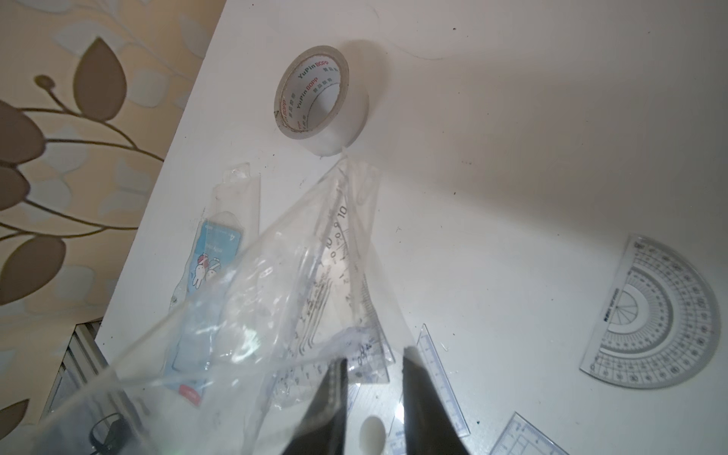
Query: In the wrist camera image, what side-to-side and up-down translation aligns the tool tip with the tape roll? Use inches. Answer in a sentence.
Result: You point straight at the tape roll after moving 2.4 inches left and 3.0 inches up.
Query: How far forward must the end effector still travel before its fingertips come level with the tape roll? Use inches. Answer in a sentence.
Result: Depth-wise, along the approach, the tape roll lies in front of the fingers by 11.0 inches.
